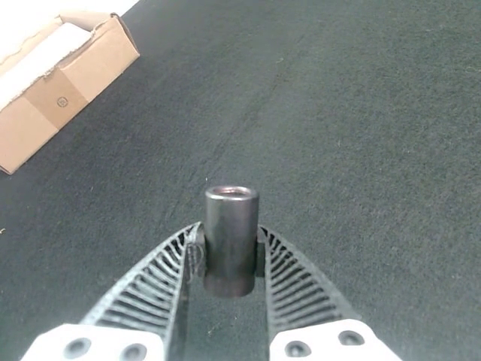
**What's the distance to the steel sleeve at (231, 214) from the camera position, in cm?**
11.5 centimeters

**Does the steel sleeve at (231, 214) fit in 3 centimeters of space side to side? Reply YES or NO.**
YES

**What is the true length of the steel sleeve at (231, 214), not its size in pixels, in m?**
0.040 meters

